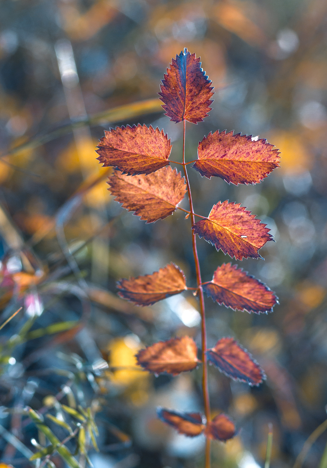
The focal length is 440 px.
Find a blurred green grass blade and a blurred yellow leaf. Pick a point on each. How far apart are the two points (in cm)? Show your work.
Blurred green grass blade: at (95, 120), depth: about 15.8 cm
Blurred yellow leaf: at (125, 360), depth: about 17.6 cm
Difference in the image plane: about 9.1 cm
Depth difference = 17.6 - 15.8 = 1.8 cm
Total distance = sqrt(difference in the image plane^2 + depth difference^2) = sqrt(9.1^2 + 1.8^2) = 9.3 cm
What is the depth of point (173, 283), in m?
0.099
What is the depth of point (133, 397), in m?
0.172
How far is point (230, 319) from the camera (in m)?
0.212
